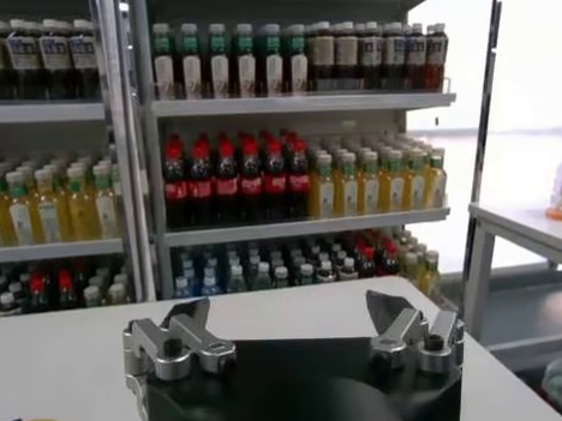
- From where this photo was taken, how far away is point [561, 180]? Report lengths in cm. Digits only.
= 96.4
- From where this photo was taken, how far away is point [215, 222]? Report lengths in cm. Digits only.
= 116.5
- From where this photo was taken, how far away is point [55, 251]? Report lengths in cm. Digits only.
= 106.1
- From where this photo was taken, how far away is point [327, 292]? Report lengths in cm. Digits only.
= 63.1
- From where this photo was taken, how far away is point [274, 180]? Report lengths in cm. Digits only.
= 115.0
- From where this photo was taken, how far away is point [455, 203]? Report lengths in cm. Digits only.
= 193.1
